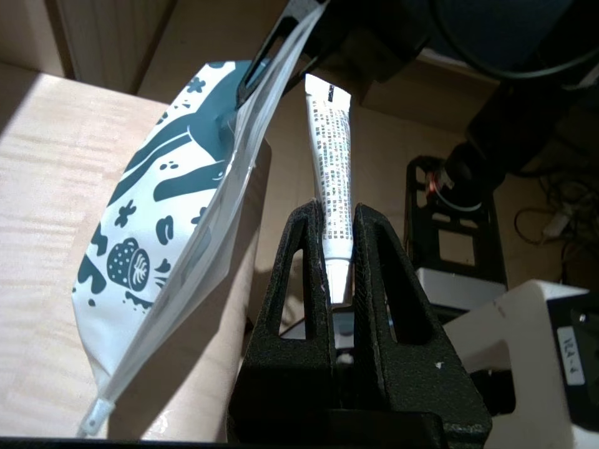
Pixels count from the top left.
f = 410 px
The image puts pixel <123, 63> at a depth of 115 cm.
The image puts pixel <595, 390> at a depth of 27 cm.
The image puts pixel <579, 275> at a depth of 148 cm.
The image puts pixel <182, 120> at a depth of 23 cm.
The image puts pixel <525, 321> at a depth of 33 cm.
